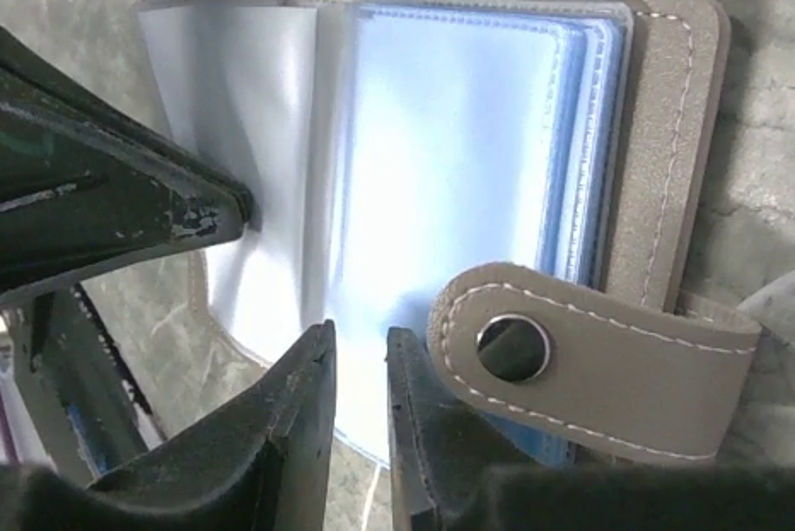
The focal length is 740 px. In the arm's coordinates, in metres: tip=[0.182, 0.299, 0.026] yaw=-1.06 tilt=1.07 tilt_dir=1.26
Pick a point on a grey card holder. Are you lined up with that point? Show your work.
Grey card holder: at (633, 390)
Where the gripper would land if lowered straight down: (418, 328)
Gap right in the image ≈ 0.061 m
Gap up in the image ≈ 0.007 m, after correcting for the viewing angle (in raw pixels, the point is below the landing spot)
Image right, in the arm's axes = (cos(yaw), sin(yaw)) = (cos(-1.06), sin(-1.06)) = (0.489, -0.872)
Image up, in the arm's axes = (-sin(yaw), cos(yaw)) = (0.872, 0.489)
Move = gap right × image right + gap up × image up = 0.061 × (0.489, -0.872) + 0.007 × (0.872, 0.489) = (0.036, -0.050) m
Goal = tip + move = (0.182, 0.299) + (0.036, -0.050) = (0.218, 0.249) m
Distance to move = √(0.036² + (-0.050)²) = 0.062 m
Lined up (within 0.02 m)? 0.062 ≥ 0.02, so no
